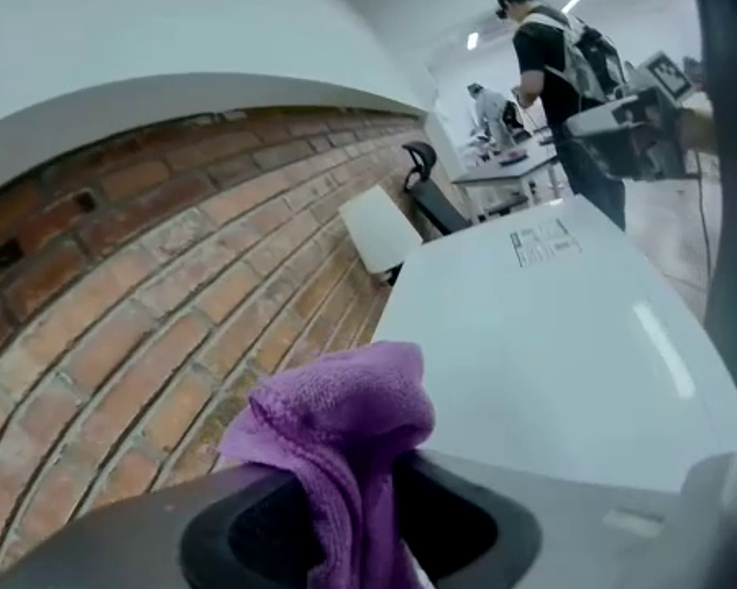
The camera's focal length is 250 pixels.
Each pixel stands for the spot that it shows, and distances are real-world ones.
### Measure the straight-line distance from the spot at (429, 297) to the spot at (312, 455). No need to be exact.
Approx. 25 centimeters.

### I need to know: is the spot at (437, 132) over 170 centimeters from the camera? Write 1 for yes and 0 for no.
1

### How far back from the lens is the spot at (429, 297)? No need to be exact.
Approx. 30 centimeters.

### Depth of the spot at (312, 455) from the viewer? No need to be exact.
Approx. 7 centimeters.

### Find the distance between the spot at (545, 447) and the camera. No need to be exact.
Approx. 11 centimeters.

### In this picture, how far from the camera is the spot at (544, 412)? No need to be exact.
Approx. 13 centimeters.

